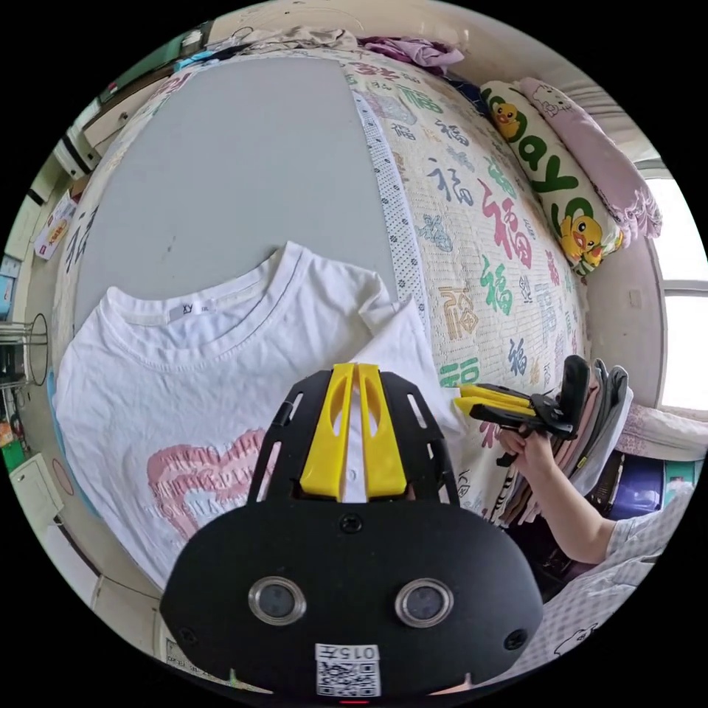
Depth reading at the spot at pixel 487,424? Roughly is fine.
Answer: 34 centimetres
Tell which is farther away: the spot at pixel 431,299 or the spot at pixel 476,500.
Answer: The spot at pixel 476,500
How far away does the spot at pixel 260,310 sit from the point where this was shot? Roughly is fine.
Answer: 20 centimetres
